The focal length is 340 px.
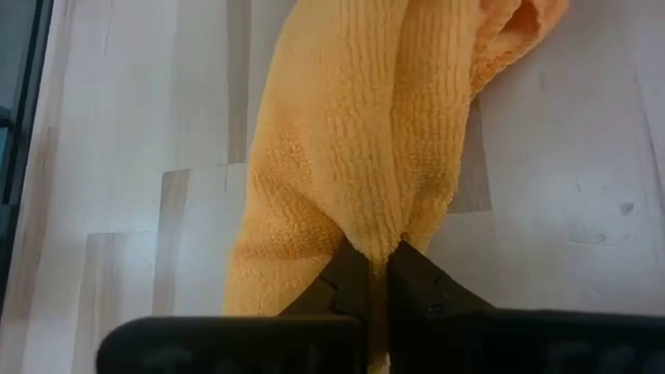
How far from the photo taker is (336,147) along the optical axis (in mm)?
100

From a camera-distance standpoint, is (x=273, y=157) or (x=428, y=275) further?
(x=273, y=157)

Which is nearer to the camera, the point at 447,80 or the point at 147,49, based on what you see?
the point at 447,80

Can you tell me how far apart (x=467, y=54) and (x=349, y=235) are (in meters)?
0.069

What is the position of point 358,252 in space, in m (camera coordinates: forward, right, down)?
(0.089, 0.007, 0.017)

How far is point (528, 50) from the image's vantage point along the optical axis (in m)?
0.121

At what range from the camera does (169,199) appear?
168mm

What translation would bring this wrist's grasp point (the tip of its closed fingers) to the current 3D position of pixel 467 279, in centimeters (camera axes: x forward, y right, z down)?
(1.3, 3.8, 1.5)

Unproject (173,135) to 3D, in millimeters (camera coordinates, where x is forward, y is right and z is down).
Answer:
(174, -83, -27)

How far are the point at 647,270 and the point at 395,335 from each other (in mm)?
91

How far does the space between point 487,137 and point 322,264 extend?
0.260 ft

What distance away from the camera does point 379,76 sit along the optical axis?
0.330 feet

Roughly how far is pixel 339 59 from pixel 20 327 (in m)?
0.228

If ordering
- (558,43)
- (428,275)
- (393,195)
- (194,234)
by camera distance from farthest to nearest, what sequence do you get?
(194,234) → (558,43) → (393,195) → (428,275)

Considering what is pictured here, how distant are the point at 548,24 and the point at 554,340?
0.124 meters

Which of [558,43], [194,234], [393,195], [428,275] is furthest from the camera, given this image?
[194,234]

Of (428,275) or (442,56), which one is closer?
(428,275)

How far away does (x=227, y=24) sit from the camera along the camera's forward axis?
175mm

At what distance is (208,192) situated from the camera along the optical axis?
0.533 ft

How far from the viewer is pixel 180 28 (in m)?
0.184

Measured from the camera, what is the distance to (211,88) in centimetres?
17.1

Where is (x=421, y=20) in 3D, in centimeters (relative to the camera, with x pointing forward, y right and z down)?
(10.5, 2.8, -5.3)

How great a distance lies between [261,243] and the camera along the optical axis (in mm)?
109

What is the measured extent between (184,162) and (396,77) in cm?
11.6

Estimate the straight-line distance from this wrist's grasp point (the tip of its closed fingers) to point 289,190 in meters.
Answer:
0.030

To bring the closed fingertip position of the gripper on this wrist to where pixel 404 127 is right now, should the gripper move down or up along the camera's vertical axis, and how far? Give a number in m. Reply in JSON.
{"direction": "up", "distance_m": 0.038}

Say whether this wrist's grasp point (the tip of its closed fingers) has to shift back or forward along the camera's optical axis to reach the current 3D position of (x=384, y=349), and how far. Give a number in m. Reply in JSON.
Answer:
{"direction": "back", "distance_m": 0.022}
